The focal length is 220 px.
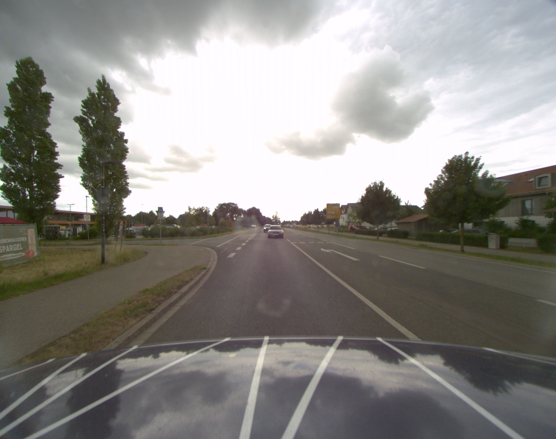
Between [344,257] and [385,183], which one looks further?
[385,183]

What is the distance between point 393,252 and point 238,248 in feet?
31.3

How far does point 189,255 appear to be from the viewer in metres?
12.1

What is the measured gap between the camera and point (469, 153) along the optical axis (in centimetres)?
1589

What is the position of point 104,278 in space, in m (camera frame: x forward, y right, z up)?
(6.77, -5.67, -1.94)

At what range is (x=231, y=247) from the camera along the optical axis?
52.0 ft

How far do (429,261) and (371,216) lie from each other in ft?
62.9

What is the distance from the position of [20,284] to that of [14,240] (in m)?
6.14

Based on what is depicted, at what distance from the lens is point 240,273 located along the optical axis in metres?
7.42

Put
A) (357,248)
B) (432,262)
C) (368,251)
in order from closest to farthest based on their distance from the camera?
(432,262)
(368,251)
(357,248)

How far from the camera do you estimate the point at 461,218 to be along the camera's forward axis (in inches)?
616

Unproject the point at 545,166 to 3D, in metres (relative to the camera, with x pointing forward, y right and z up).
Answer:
(33.87, 38.40, 7.53)

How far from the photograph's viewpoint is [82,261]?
1038cm

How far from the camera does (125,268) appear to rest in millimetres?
8420

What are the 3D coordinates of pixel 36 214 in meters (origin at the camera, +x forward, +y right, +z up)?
(18.96, -22.20, 0.46)

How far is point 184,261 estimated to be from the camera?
9.92m

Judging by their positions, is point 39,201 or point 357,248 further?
point 39,201

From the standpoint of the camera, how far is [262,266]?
335 inches

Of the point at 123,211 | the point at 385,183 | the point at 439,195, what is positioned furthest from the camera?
the point at 385,183

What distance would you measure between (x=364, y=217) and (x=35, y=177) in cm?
3415

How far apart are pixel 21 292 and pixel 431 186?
21.6 metres

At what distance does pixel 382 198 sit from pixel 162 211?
2375 cm

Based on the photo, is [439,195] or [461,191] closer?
[461,191]
